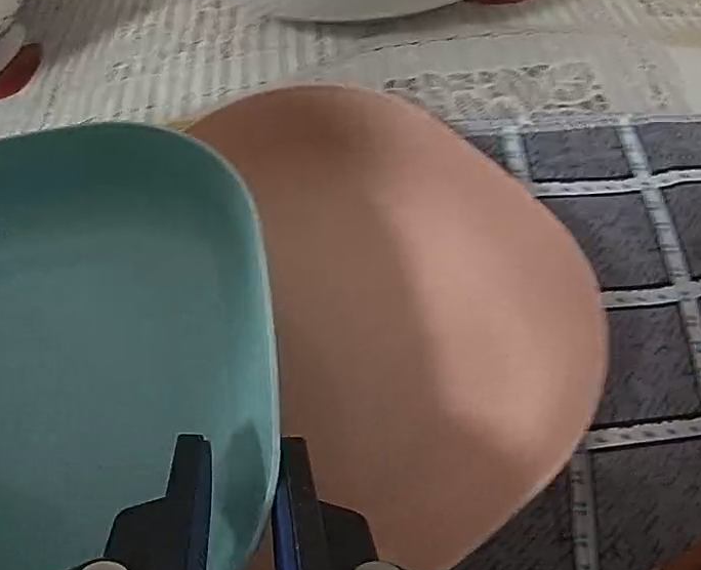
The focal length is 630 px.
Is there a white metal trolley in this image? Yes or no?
no
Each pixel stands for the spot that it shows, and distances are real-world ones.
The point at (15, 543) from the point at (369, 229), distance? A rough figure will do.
around 5 inches
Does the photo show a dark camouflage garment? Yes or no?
no
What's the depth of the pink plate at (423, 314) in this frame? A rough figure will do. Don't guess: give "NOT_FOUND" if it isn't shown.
around 7 inches
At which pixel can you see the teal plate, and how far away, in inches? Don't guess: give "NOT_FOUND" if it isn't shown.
(44, 355), 6 inches
